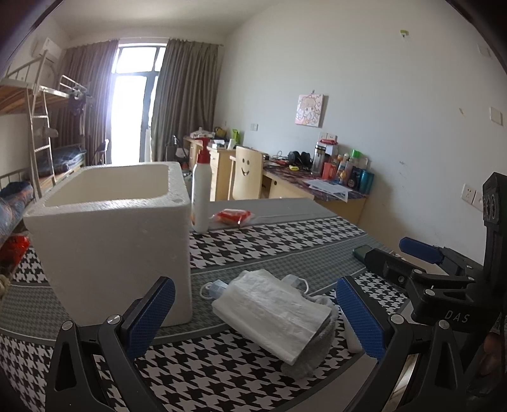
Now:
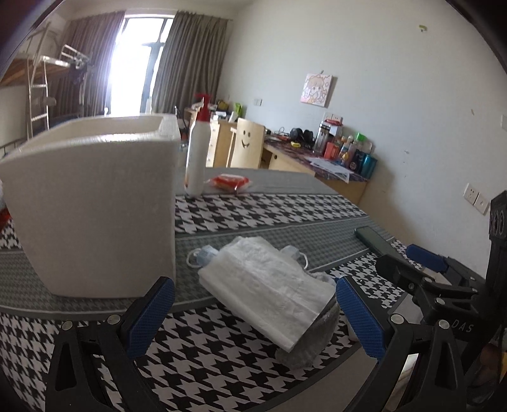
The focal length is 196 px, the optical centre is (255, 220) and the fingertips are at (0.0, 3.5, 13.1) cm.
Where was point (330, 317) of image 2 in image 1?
[326, 334]
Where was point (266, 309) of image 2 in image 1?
[270, 331]
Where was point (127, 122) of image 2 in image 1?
[136, 172]
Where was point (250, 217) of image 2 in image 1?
[253, 249]
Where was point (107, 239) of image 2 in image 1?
[133, 282]
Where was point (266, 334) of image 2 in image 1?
[272, 351]
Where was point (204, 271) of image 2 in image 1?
[216, 303]
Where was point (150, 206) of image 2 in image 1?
[169, 256]
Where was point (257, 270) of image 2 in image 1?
[261, 299]
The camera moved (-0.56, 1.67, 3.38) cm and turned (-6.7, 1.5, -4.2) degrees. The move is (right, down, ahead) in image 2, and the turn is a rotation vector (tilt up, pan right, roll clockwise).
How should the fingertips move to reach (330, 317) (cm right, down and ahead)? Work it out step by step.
In image 1: (326, 334)
Lens distortion: significant, but it mostly cancels in the depth
With the camera's turn undone = (326, 334) rotated by (6.7, -1.5, 4.2) degrees = (309, 309)
Shift in x = 309 - 330 = -21 px
Pixels from centre = 309 - 255 = 54 px
Depth = (focal length · move right - pixels from centre · move ahead) / shift = (196 · (-0.56) - 54 · 3.38) / (-21) = (-109.76 - 182.52) / (-21) = -292.28 / (-21) = 13.9 cm
Right of the camera ≈ 6.3 cm
Down from the camera ≈ 7.9 cm
Offset = (right, down, depth) - fingertips = (6.3, 7.9, 13.9) - (0.0, 3.5, 13.1) = (6.3, 4.4, 0.8) cm
Between the fingers? no
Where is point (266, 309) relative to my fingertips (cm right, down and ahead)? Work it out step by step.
In image 1: (270, 331)
Lens distortion: too large to triangulate
Estimated depth ≈ 15.3 cm
Right of the camera ≈ 0.9 cm
Down from the camera ≈ 7.5 cm
Offset = (right, down, depth) - fingertips = (0.9, 7.5, 15.3) - (0.0, 3.5, 13.1) = (0.9, 4.0, 2.2) cm
Between the fingers? no
